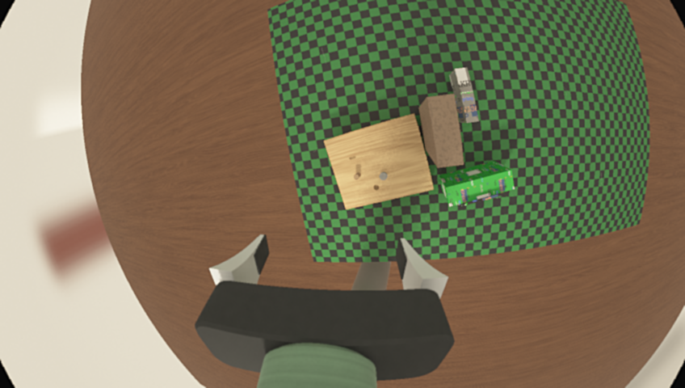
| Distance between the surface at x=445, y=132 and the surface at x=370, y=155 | 6.6 inches |
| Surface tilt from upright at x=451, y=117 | 90° |
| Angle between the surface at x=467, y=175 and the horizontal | 90° |
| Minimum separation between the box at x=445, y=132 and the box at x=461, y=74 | 1.6 inches |
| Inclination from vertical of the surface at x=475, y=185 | 89° |
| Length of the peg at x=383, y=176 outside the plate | 0.3 inches |
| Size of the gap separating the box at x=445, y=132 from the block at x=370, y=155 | 0.2 inches |
